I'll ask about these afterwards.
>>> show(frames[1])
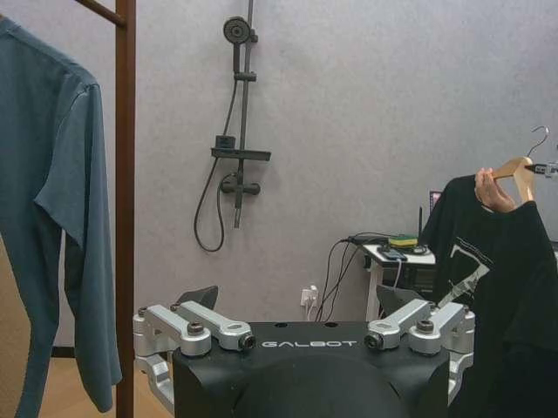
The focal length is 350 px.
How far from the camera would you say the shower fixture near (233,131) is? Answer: approximately 1.71 meters
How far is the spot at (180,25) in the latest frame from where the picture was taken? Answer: approximately 1.64 meters
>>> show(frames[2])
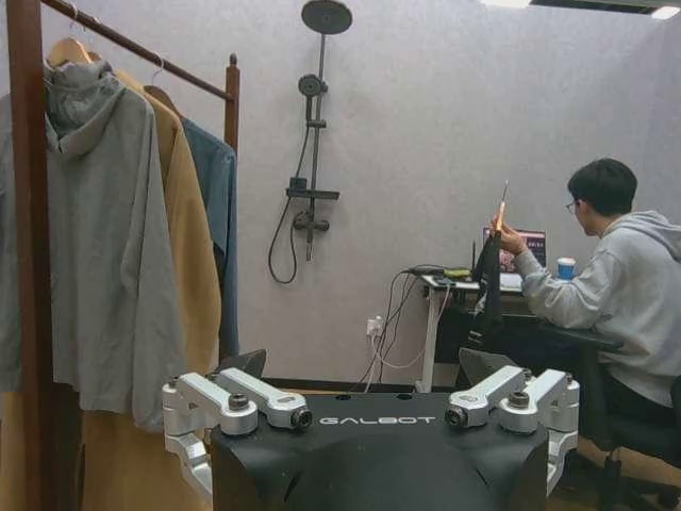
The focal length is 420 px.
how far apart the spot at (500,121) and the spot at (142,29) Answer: approximately 1.96 meters
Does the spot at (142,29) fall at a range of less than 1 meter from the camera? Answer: no
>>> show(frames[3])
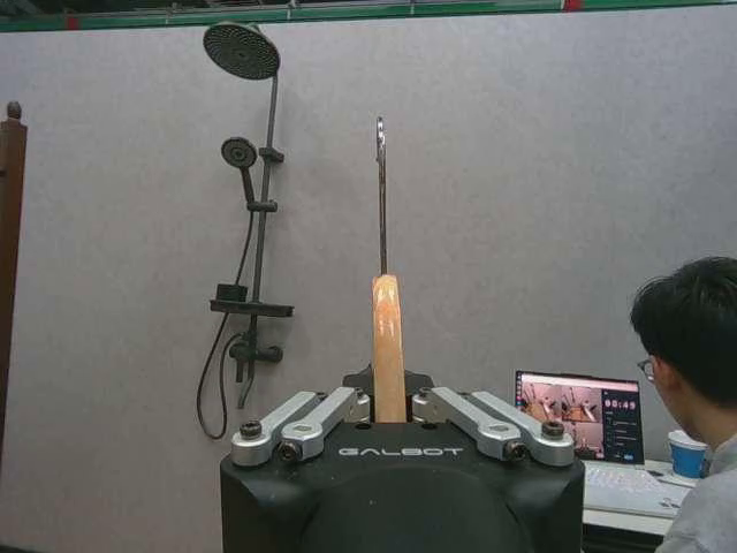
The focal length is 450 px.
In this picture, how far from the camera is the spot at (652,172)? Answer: approximately 1.45 meters
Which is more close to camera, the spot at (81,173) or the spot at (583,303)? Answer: the spot at (583,303)
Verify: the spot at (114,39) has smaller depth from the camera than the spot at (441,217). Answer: no
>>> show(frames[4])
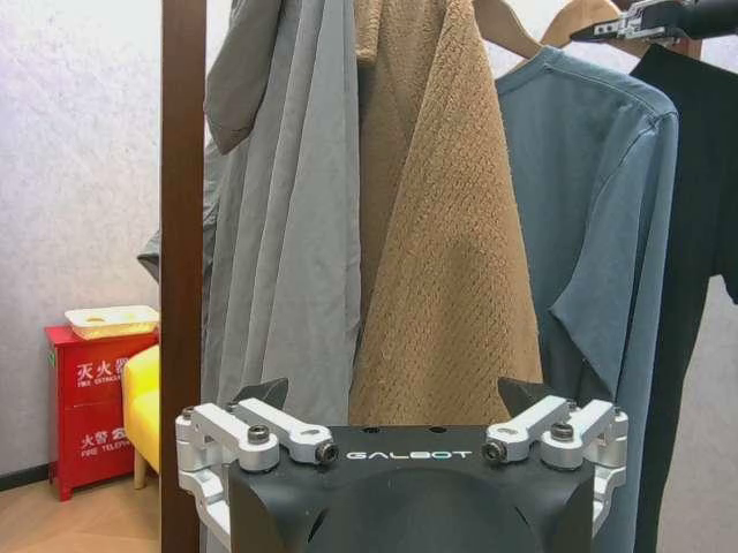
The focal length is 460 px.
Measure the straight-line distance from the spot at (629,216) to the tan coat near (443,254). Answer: approximately 0.18 meters
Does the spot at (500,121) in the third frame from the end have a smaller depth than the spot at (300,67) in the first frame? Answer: no
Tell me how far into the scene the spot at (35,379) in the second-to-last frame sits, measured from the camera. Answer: approximately 1.85 meters
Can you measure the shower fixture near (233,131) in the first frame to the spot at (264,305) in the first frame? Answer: approximately 0.92 meters
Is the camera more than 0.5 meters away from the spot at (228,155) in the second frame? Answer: yes
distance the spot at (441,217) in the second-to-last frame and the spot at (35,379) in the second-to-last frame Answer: approximately 1.77 meters
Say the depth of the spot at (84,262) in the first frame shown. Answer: approximately 0.62 meters
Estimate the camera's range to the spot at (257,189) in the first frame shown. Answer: approximately 1.72 meters
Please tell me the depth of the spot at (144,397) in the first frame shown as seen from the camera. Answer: approximately 1.53 meters
